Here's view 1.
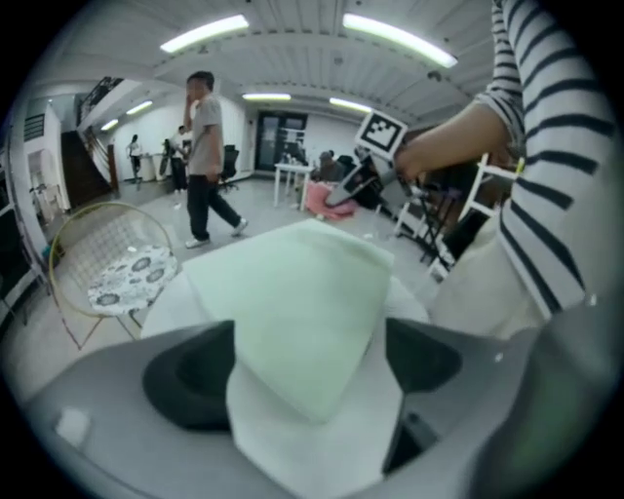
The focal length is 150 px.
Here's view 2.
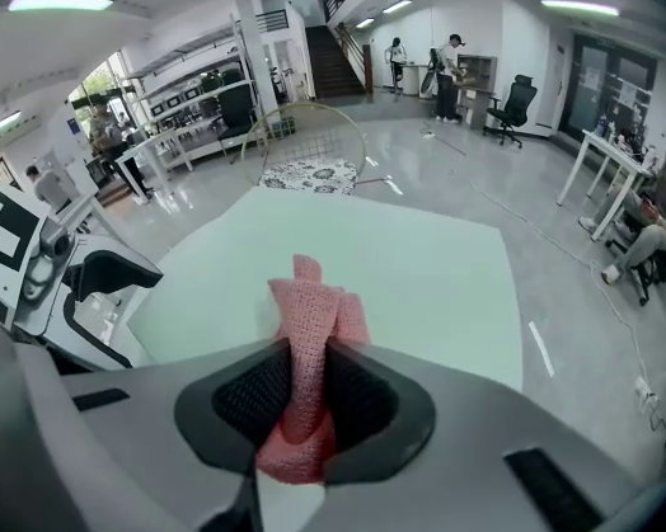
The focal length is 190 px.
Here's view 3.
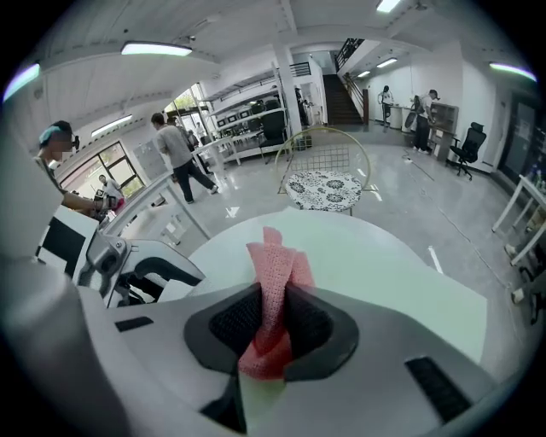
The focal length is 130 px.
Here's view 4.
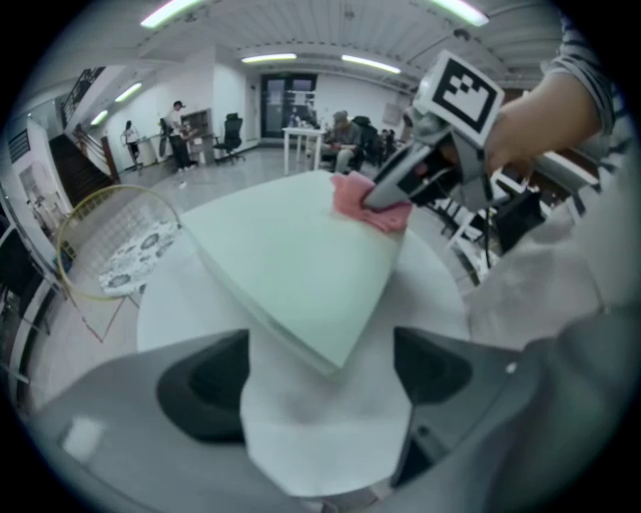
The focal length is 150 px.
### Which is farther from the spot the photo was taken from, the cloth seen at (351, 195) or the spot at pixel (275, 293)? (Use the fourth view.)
the cloth seen at (351, 195)

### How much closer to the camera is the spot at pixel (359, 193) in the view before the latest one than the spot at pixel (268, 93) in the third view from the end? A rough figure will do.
157 centimetres

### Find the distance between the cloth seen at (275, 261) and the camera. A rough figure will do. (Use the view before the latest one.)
10 centimetres

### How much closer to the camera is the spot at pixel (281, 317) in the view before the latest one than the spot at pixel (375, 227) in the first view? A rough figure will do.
241 centimetres

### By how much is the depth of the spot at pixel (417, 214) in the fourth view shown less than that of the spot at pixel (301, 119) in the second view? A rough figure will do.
92 centimetres

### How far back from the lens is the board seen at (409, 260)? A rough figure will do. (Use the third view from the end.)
15 centimetres

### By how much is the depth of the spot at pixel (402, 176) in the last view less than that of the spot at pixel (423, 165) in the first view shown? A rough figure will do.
6 centimetres

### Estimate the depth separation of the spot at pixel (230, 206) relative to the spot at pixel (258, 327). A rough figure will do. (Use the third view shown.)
158 centimetres

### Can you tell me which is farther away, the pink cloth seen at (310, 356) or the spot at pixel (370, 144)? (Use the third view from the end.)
the spot at pixel (370, 144)

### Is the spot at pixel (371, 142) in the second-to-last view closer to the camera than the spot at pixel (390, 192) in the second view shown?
no

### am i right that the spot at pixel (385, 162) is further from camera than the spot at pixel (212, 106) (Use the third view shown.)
no

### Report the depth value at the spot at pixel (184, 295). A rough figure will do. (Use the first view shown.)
19 centimetres

